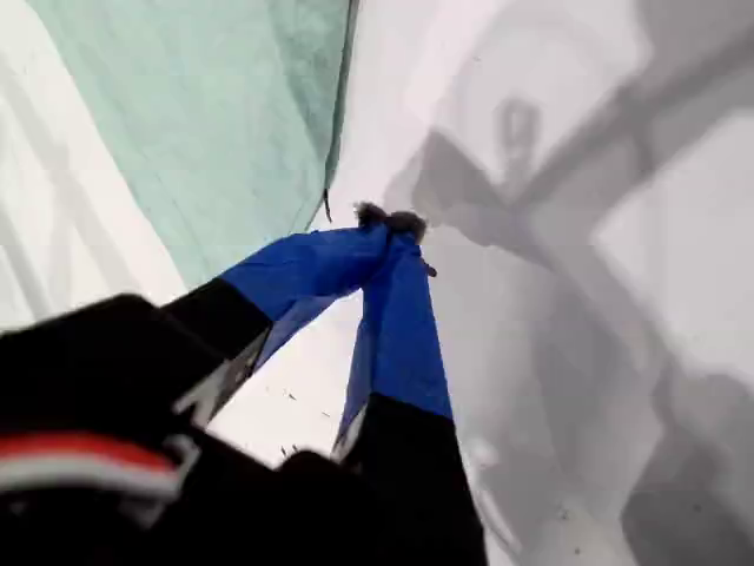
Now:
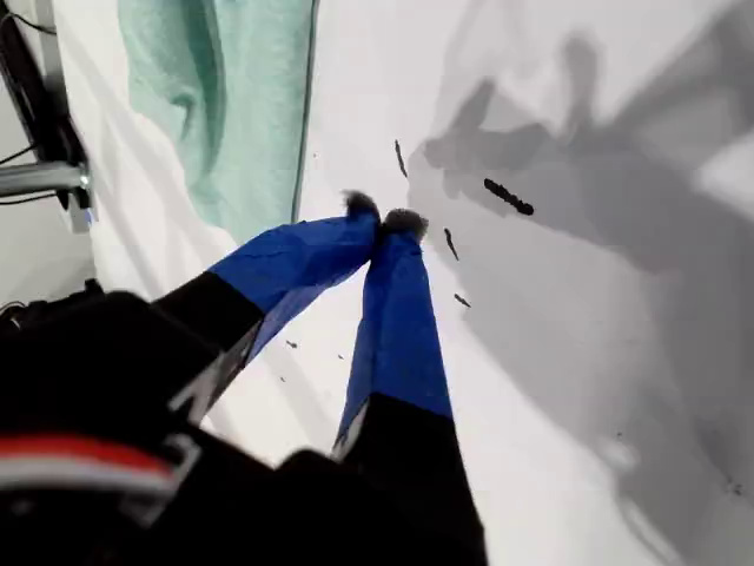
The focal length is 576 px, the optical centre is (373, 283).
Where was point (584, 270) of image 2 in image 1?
[474, 327]
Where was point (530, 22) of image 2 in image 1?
[455, 130]
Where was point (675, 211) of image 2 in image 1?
[546, 295]
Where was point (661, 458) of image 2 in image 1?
[516, 477]
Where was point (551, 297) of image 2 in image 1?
[446, 344]
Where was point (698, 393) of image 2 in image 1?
[547, 430]
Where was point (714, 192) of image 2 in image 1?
[574, 287]
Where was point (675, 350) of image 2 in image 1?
[535, 397]
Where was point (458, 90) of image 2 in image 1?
[389, 164]
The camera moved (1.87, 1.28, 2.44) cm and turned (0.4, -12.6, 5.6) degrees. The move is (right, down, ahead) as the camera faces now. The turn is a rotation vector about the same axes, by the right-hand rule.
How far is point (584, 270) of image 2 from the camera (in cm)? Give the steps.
Same point in image 1: (474, 327)
Lens distortion: small
Corrected for the turn = (474, 327) rotated by (-0.4, 12.6, -5.6) degrees = (616, 317)
Shift in y = 317 − 270 = 47 px
Pixels from centre = 317 − 283 = 34 px
Depth = (focal length × move down − pixels from centre × move ahead) ÷ shift = (576 × 1.28 − 34 × 2.44) ÷ 47 = (737.28 − 82.96) ÷ 47 = 654.32 ÷ 47 = 13.9 cm
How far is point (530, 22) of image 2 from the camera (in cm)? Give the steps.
Same point in image 1: (455, 130)
Lens distortion: small
Corrected for the turn = (455, 130) rotated by (-0.4, 12.6, -5.6) degrees = (574, 112)
Shift in y = 112 − 22 = 90 px
Pixels from centre = 112 − 283 = -171 px
Depth = (focal length × move down − pixels from centre × move ahead) ÷ shift = (576 × 1.28 − (-171) × 2.44) ÷ 90 = (737.28 − (-417.24)) ÷ 90 = 1154.52 ÷ 90 = 12.8 cm
